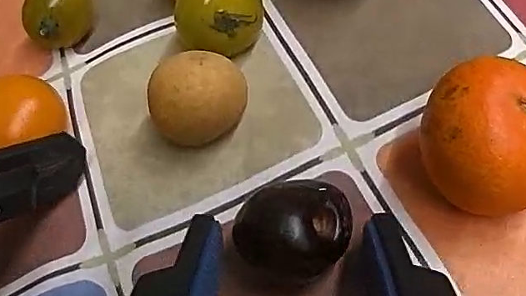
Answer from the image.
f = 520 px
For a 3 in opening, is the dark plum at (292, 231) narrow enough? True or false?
true
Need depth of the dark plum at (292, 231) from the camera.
4.3 in
